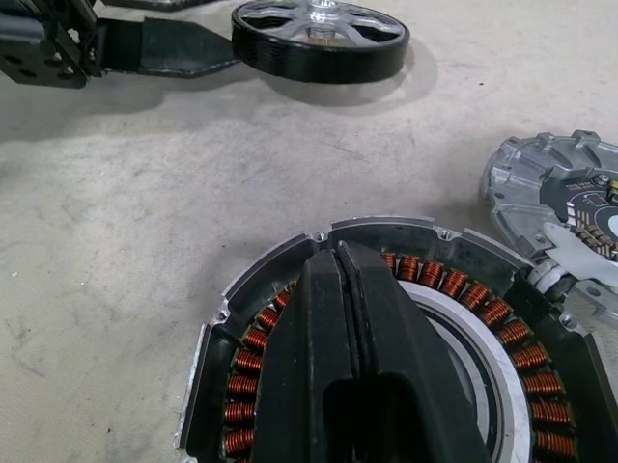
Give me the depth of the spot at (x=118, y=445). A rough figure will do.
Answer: 11 cm
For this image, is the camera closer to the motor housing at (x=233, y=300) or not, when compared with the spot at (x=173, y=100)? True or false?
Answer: true
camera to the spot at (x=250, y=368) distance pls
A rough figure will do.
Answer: 10 cm
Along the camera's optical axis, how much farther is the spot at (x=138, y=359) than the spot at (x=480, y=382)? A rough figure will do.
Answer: 4 cm
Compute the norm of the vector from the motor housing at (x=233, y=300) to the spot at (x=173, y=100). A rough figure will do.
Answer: 15 cm
